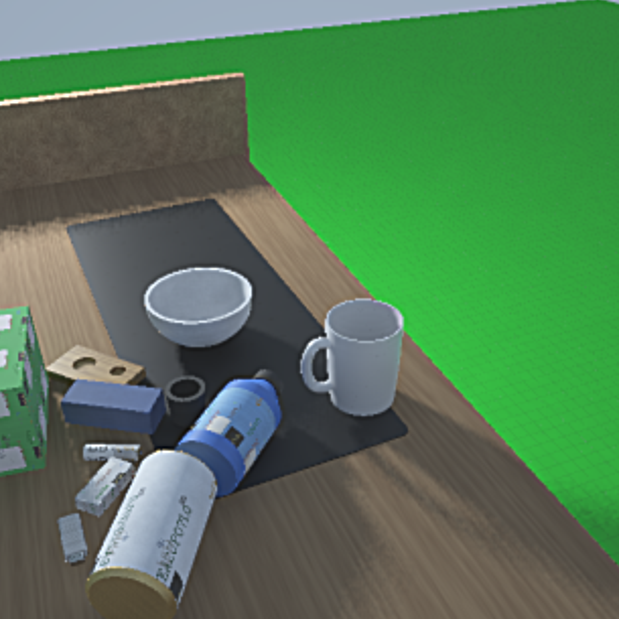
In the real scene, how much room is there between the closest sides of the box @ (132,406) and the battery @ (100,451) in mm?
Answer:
25 mm
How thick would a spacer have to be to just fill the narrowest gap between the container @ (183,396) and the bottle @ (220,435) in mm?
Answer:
20 mm
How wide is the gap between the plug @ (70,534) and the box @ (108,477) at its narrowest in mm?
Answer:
8 mm
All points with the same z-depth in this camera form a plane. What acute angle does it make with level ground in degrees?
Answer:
57°
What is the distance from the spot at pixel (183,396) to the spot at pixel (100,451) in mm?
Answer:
99 mm
